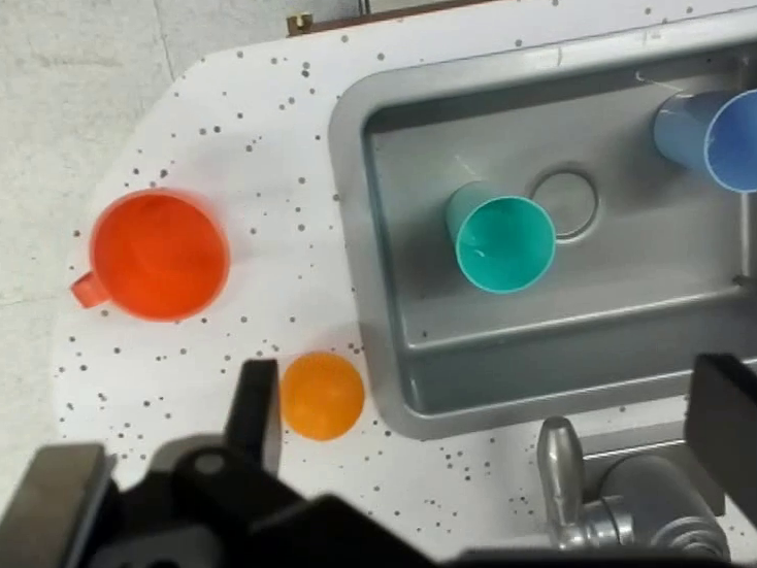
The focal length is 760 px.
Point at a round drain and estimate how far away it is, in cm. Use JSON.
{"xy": [566, 203], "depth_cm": 41.6}
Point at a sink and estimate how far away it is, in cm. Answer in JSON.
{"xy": [649, 258], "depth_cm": 42.6}
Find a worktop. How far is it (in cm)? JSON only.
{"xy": [278, 124], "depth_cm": 34.7}
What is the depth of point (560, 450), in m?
0.337
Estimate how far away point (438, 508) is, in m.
0.393
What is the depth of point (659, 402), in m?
0.386
